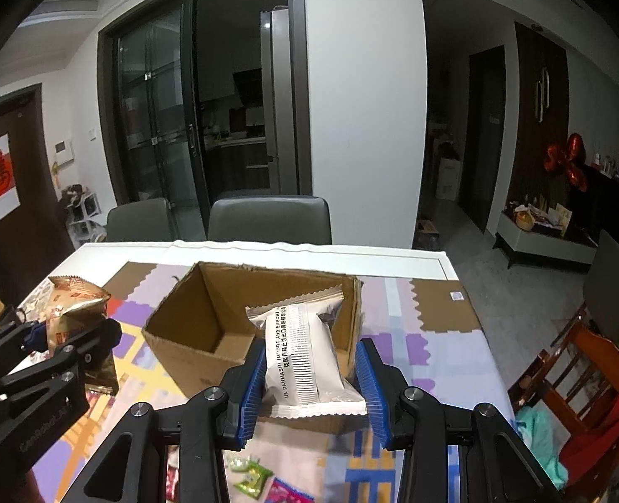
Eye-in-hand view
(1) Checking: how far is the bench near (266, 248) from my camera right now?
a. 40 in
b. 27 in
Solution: b.
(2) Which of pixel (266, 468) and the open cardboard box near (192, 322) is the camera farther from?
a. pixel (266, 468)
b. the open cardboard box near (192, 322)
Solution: b.
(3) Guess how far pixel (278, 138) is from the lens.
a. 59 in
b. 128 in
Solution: a.
